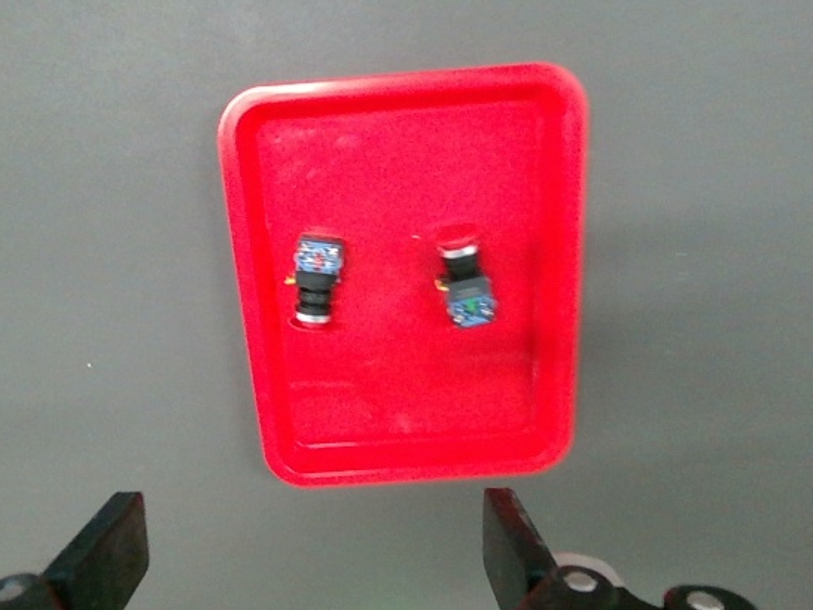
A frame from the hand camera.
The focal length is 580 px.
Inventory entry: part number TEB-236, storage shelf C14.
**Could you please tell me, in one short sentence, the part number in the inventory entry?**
The part number is TEB-236.

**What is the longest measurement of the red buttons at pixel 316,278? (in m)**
0.070

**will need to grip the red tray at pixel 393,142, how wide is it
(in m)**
0.269

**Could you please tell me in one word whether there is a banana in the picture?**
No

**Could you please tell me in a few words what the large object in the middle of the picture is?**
A red tray

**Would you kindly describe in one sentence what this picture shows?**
A red tray holding two small push-button switches sits on a grey surface, with two dark gripper fingers at the bottom edge.

